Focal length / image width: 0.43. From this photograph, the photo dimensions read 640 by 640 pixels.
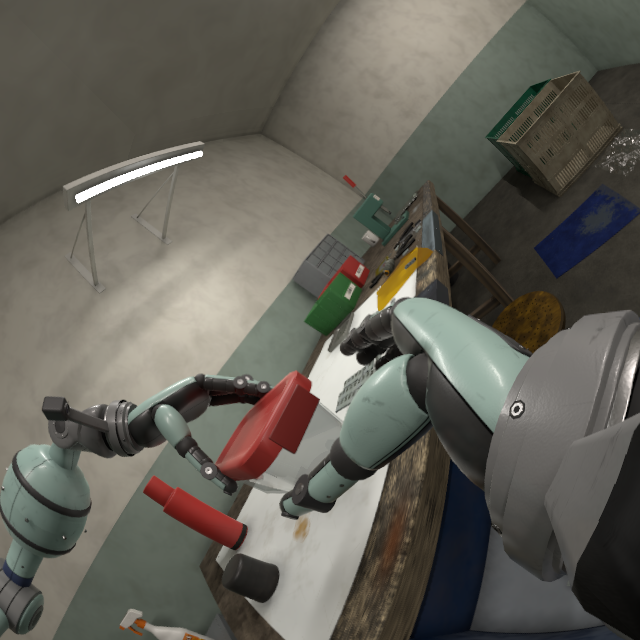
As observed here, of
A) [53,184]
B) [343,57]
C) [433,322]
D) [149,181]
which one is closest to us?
[433,322]

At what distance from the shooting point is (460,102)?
190.9 centimetres

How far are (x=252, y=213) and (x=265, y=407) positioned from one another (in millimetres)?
1756

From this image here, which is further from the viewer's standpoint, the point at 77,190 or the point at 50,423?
the point at 77,190

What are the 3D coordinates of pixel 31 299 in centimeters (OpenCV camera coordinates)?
(-123.0, -8.7, 69.8)

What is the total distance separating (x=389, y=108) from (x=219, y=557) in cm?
349.3

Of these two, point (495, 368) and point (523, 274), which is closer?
point (495, 368)

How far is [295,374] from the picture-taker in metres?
0.215

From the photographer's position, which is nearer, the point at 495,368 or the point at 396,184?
the point at 495,368

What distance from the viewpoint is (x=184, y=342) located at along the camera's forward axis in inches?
40.50

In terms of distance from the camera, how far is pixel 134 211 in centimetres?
124.1

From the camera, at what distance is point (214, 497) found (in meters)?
0.752

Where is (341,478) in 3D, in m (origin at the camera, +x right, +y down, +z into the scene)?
(0.009, 0.066, 0.101)

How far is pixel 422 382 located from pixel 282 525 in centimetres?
48.2

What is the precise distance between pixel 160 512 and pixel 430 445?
34.59 inches

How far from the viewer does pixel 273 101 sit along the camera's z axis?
8.071ft

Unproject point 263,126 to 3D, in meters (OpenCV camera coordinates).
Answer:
(-0.699, -2.393, 2.754)

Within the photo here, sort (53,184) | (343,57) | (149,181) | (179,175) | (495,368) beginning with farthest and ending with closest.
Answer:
(343,57)
(179,175)
(149,181)
(53,184)
(495,368)

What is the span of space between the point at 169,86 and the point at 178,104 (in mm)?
220

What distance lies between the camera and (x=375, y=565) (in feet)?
0.628

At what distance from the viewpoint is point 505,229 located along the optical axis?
172.1cm

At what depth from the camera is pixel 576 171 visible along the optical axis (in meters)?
1.067

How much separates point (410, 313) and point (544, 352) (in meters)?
0.067
